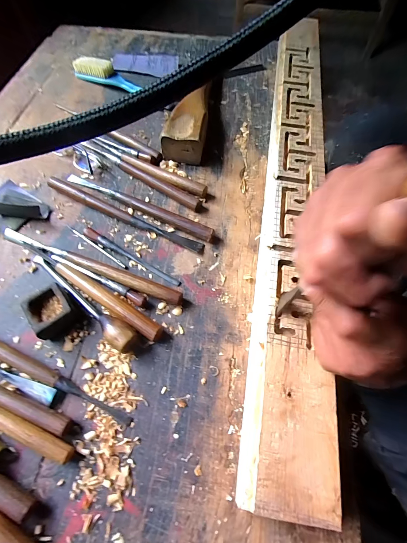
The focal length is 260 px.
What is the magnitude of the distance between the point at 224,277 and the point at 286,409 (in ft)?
0.531

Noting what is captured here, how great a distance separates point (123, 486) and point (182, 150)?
425 mm

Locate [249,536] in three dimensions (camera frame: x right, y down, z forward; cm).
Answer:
(4.0, 22.9, 22.5)

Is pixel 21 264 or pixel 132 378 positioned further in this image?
pixel 21 264

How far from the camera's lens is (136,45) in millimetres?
609

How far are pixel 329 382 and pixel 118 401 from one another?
21.5 centimetres

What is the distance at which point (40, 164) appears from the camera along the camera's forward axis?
42.7cm

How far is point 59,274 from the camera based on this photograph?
329mm

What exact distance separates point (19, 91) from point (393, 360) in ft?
2.388

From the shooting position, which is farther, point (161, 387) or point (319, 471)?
point (161, 387)

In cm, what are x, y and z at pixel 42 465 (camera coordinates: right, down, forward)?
(-15.6, 18.7, 25.3)

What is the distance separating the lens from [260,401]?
249 millimetres

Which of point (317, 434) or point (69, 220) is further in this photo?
point (69, 220)

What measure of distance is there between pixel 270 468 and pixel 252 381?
2.84 inches

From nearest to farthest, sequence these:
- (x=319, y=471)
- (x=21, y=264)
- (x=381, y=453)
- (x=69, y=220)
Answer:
1. (x=319, y=471)
2. (x=381, y=453)
3. (x=21, y=264)
4. (x=69, y=220)

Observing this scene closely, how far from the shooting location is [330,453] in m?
0.229

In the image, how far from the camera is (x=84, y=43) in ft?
2.001

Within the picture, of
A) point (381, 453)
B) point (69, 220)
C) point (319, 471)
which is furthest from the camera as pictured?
point (69, 220)

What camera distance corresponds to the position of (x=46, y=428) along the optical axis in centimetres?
25.2

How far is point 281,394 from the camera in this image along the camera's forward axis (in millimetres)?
249

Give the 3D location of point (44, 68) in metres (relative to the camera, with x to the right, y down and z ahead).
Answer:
(-0.336, -0.428, 0.551)

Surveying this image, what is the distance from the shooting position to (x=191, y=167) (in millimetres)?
430

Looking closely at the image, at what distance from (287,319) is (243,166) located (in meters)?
0.272
